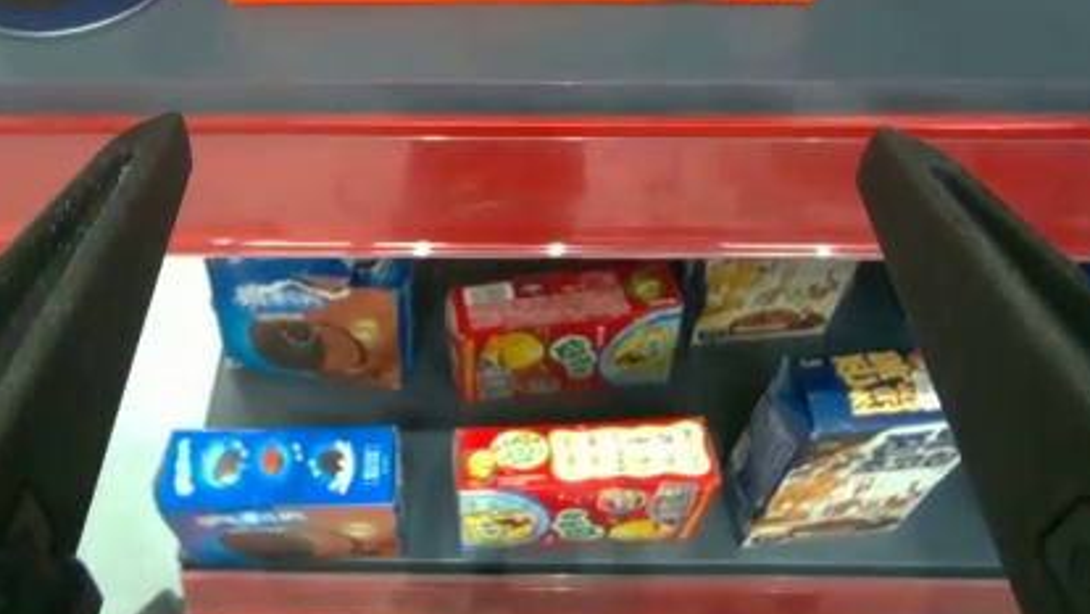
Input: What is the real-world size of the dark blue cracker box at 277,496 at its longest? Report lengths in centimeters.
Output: 13.5 centimeters.
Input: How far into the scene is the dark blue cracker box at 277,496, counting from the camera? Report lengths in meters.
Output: 0.483 meters.
